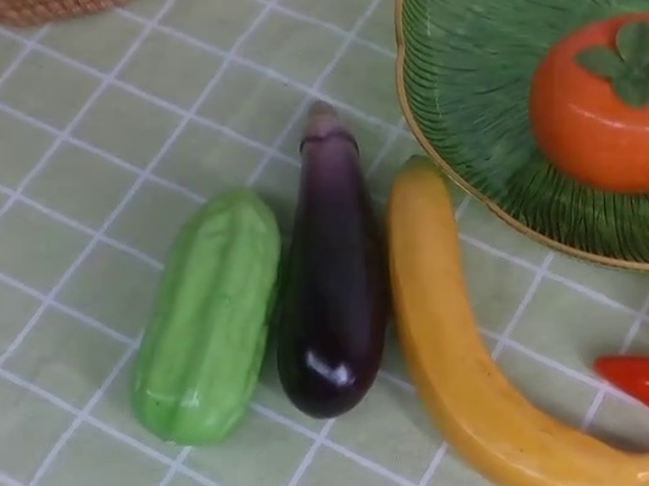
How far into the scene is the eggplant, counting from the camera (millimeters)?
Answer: 452mm.
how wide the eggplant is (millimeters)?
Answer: 44mm.
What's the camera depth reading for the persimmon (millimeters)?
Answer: 457mm.
